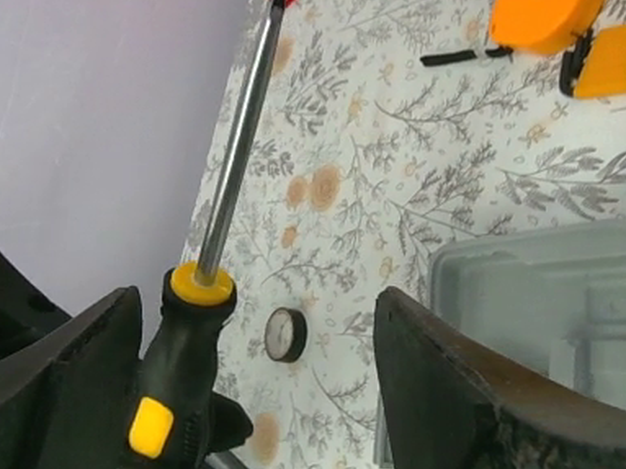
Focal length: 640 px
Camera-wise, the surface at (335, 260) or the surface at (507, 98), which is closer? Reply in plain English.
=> The surface at (507, 98), by the look of it.
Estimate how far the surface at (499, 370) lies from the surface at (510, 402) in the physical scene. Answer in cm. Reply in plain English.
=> My estimate is 1.4cm.
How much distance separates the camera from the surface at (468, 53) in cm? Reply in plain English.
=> Roughly 40.1cm from the viewpoint.
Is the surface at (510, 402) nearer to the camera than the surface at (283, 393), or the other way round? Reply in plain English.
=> The surface at (510, 402), by the look of it.
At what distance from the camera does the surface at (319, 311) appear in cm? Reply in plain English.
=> The camera is 47.7cm from the surface at (319, 311).
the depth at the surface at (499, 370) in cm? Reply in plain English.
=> Maybe 9.7cm.
